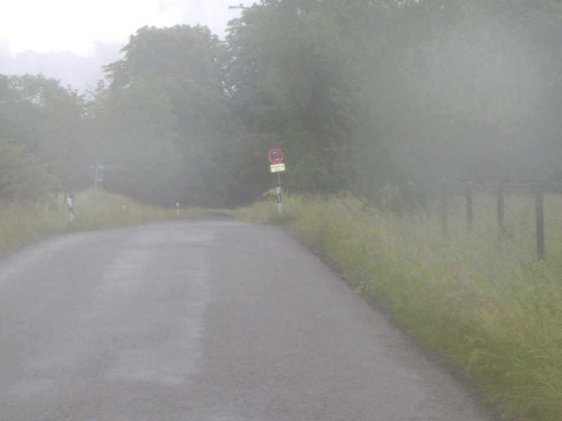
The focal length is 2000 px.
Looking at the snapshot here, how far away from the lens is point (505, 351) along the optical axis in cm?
1464

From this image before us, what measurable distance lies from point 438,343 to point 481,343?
2.60 feet

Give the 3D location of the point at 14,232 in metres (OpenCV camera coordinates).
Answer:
(-4.79, 0.40, 35.81)

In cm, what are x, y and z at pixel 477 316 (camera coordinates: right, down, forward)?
(148, 79, 1507)

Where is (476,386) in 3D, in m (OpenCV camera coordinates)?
(1.39, 1.24, 14.26)

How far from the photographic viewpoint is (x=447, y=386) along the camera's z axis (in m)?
13.8

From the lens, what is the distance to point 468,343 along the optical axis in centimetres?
1689

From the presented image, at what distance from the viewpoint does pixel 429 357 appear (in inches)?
624

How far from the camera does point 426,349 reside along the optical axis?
1648 centimetres

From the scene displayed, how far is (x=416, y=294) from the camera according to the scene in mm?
21178

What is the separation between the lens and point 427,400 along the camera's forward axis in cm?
1280

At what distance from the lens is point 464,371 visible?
15554 millimetres

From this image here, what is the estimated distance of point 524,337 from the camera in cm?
1290
